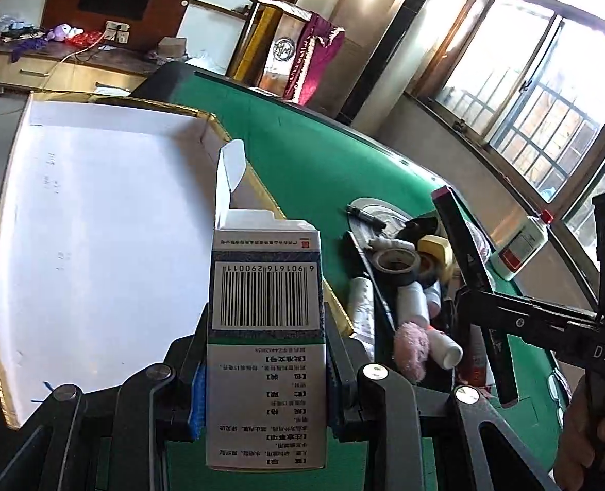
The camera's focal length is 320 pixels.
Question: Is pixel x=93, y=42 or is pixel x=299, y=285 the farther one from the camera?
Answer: pixel x=93, y=42

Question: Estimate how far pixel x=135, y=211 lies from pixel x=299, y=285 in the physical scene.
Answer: 0.214 m

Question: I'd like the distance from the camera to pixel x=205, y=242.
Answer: 0.278 m

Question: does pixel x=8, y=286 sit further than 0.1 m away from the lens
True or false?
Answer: true

